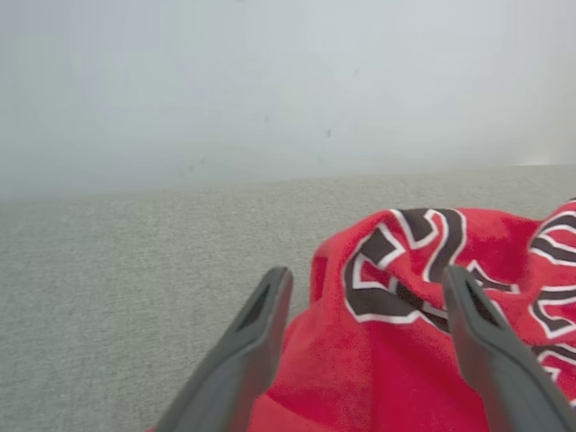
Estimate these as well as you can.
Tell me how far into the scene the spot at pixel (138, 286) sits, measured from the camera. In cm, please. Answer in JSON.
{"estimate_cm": 21.8}
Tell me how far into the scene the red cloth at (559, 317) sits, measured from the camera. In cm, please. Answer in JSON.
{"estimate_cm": 13.6}
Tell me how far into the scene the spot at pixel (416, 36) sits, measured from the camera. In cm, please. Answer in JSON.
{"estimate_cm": 48.4}
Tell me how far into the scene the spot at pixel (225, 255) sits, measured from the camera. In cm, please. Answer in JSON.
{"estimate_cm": 23.8}
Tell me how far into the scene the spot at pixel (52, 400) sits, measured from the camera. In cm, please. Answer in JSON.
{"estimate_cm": 17.1}
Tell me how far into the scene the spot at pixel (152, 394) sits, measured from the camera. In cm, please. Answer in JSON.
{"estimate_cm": 17.1}
